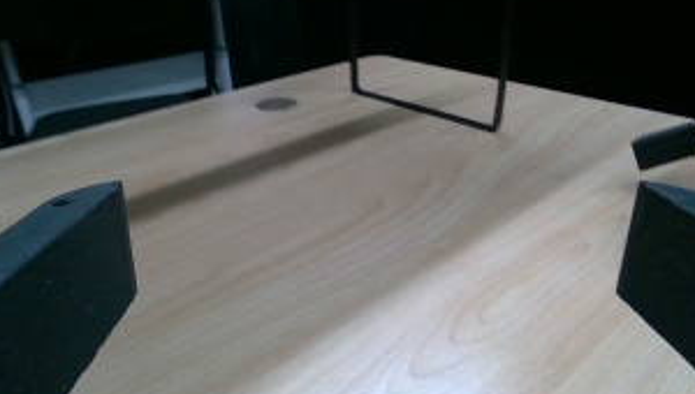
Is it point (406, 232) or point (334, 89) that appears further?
point (334, 89)

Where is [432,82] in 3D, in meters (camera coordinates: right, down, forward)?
(0.113, -0.154, 0.675)

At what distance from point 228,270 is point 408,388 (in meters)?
0.139

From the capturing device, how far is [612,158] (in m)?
0.455

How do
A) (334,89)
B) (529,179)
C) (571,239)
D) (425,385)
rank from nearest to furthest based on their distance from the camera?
1. (425,385)
2. (571,239)
3. (529,179)
4. (334,89)

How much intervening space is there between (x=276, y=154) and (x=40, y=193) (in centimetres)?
20.7

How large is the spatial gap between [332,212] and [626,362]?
0.682ft

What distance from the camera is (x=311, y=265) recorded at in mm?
324

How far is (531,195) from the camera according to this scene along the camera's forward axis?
15.76 inches

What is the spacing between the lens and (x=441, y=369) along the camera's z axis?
0.251 meters

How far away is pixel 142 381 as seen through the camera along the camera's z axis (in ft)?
0.800

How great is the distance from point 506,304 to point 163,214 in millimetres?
252

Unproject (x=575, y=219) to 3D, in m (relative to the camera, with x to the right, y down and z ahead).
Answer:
(0.163, 0.015, 0.367)

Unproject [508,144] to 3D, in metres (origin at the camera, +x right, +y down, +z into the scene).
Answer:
(0.154, -0.050, 0.488)

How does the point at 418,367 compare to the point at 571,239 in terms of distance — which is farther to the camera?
the point at 571,239

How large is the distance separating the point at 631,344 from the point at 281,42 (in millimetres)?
1502

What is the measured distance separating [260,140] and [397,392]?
327 millimetres

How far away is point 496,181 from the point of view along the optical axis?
1.385ft

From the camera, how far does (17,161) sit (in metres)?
0.473

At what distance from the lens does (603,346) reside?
26.3 centimetres

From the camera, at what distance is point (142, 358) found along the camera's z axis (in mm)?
256

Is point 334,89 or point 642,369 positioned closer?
point 642,369

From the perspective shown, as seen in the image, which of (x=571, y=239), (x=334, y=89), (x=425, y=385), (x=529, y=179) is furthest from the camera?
(x=334, y=89)
